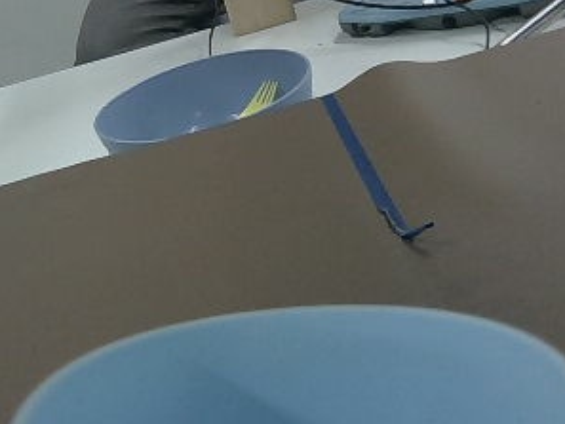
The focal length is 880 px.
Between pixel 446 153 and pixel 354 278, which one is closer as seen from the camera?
pixel 354 278

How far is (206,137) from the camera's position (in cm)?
65.1

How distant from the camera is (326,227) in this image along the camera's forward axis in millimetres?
493

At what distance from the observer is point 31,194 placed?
0.635m

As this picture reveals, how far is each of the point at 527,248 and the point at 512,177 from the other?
0.233ft

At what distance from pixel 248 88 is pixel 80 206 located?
0.279m

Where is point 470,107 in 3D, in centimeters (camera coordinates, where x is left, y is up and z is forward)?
(-12.3, 6.9, 58.4)

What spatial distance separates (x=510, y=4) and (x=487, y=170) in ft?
1.759

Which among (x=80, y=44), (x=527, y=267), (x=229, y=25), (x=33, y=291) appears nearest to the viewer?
(x=527, y=267)

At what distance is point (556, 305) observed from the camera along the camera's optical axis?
387 millimetres

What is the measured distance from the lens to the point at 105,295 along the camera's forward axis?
48.5 centimetres

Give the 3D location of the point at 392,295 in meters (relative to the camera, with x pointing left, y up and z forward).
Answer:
(-0.051, -0.038, 0.421)

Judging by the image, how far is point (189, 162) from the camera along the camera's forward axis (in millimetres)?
617

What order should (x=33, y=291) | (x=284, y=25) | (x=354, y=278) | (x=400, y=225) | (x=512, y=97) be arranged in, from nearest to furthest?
1. (x=354, y=278)
2. (x=400, y=225)
3. (x=33, y=291)
4. (x=512, y=97)
5. (x=284, y=25)

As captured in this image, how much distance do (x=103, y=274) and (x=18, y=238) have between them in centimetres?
10.0

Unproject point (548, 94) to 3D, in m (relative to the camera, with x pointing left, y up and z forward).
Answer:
(-0.171, 0.076, 0.572)

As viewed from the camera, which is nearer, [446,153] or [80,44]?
[446,153]

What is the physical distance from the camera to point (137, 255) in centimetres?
51.8

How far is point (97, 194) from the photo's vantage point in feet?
1.990

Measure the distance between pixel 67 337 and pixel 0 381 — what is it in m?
0.039

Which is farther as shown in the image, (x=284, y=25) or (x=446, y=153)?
(x=284, y=25)

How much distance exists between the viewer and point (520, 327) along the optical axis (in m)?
0.379
